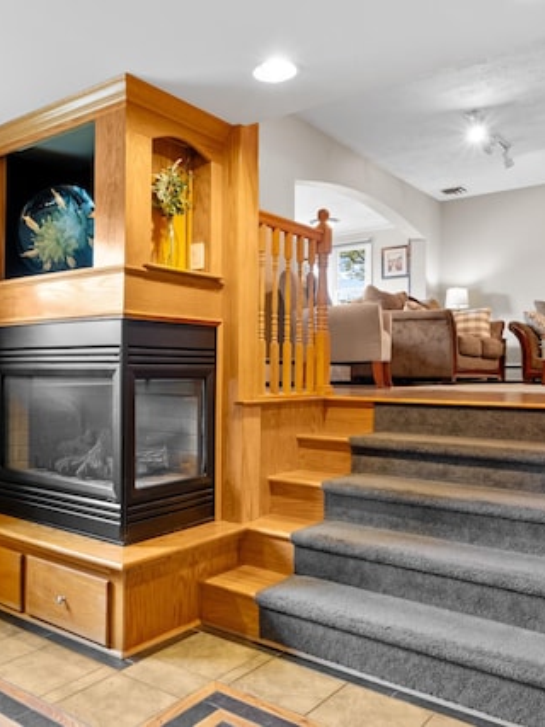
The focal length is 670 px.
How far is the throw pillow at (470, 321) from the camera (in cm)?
677.3
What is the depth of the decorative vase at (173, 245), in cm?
299.4
